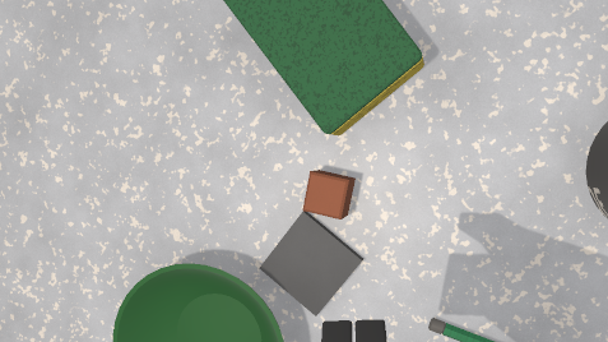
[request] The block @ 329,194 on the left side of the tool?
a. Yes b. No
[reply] a
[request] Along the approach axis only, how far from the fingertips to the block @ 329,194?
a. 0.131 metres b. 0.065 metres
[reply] a
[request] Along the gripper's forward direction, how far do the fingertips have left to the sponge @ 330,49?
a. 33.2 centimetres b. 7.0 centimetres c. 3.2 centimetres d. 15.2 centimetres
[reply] d
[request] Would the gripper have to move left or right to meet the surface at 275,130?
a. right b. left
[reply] b
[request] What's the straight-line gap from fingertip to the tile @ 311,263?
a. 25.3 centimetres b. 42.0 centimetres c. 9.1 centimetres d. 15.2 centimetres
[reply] d
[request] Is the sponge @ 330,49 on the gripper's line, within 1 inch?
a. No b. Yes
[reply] a
